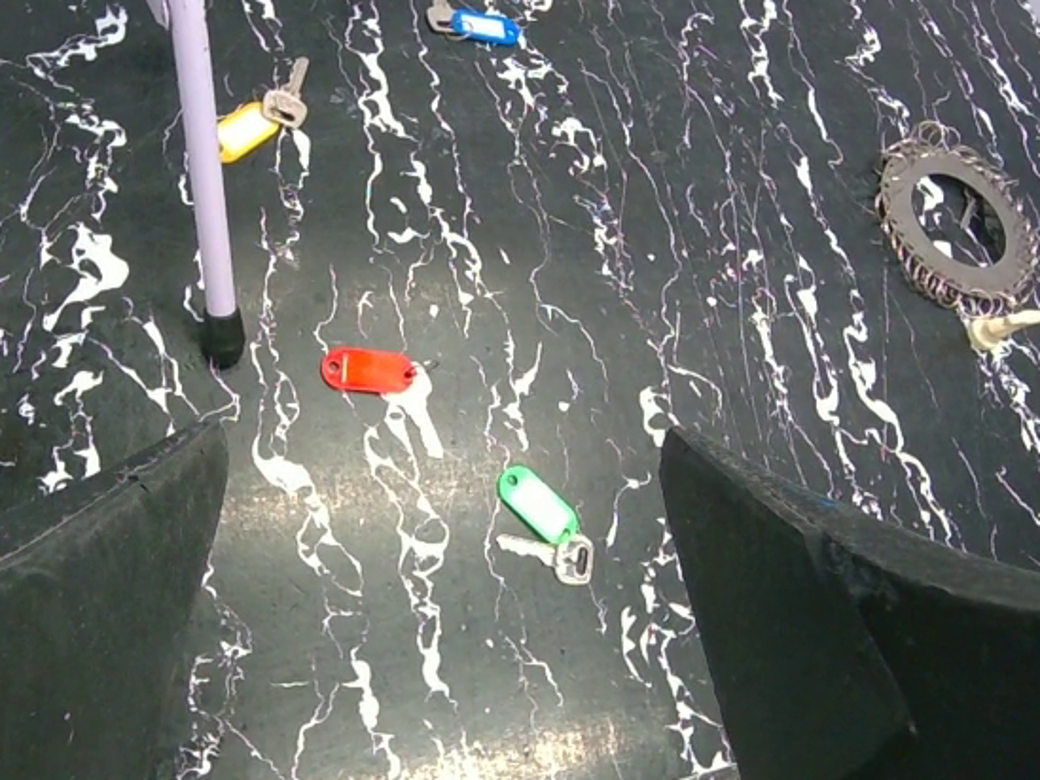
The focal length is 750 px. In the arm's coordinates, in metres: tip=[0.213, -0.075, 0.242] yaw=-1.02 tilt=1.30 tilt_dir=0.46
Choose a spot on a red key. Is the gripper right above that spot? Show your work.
Red key: at (349, 366)
Going straight down, the gripper lands at: (294, 575)
Offset right in the image ≈ 0.019 m
Offset up in the image ≈ 0.105 m
Image right, in the arm's axes = (cos(yaw), sin(yaw)) = (cos(-1.02), sin(-1.02)) = (0.523, -0.852)
Image up, in the arm's axes = (-sin(yaw), cos(yaw)) = (0.852, 0.523)
Move = offset right · image right + offset up · image up = 0.019 · (0.523, -0.852) + 0.105 · (0.852, 0.523) = (0.099, 0.039) m
Goal = tip + move = (0.213, -0.075) + (0.099, 0.039) = (0.312, -0.036) m
Distance to move = √(0.099² + 0.039²) = 0.106 m
Lined up (within 0.02 m)? 0.106 ≥ 0.02, so no
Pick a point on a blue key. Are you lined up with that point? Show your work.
Blue key: at (480, 25)
Going straight down, the gripper lands at: (294, 575)
Offset right in the image ≈ 0.089 m
Offset up in the image ≈ 0.359 m
Image right, in the arm's axes = (cos(yaw), sin(yaw)) = (cos(-1.02), sin(-1.02)) = (0.523, -0.852)
Image up, in the arm's axes = (-sin(yaw), cos(yaw)) = (0.852, 0.523)
Move = offset right · image right + offset up · image up = 0.089 · (0.523, -0.852) + 0.359 · (0.852, 0.523) = (0.352, 0.112) m
Goal = tip + move = (0.213, -0.075) + (0.352, 0.112) = (0.565, 0.037) m
Distance to move = √(0.352² + 0.112²) = 0.369 m
Lined up (within 0.02 m)? 0.369 ≥ 0.02, so no
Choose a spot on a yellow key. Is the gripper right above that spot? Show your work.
Yellow key: at (245, 129)
Going straight down, the gripper lands at: (294, 575)
Offset right in the image ≈ -0.051 m
Offset up in the image ≈ 0.239 m
Image right, in the arm's axes = (cos(yaw), sin(yaw)) = (cos(-1.02), sin(-1.02)) = (0.523, -0.852)
Image up, in the arm's axes = (-sin(yaw), cos(yaw)) = (0.852, 0.523)
Move = offset right · image right + offset up · image up = -0.051 · (0.523, -0.852) + 0.239 · (0.852, 0.523) = (0.177, 0.168) m
Goal = tip + move = (0.213, -0.075) + (0.177, 0.168) = (0.390, 0.093) m
Distance to move = √(0.177² + 0.168²) = 0.244 m
Lined up (within 0.02 m)? 0.244 ≥ 0.02, so no
